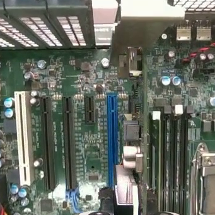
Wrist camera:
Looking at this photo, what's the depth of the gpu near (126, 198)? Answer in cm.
Estimated at 12.7 cm.
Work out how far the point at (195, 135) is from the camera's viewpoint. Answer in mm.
237 mm from the camera.
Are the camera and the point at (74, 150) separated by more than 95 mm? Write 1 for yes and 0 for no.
1
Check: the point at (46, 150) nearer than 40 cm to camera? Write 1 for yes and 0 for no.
1
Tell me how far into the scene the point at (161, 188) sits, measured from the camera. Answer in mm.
Close to 236 mm.
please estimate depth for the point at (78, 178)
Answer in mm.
Looks like 236 mm.
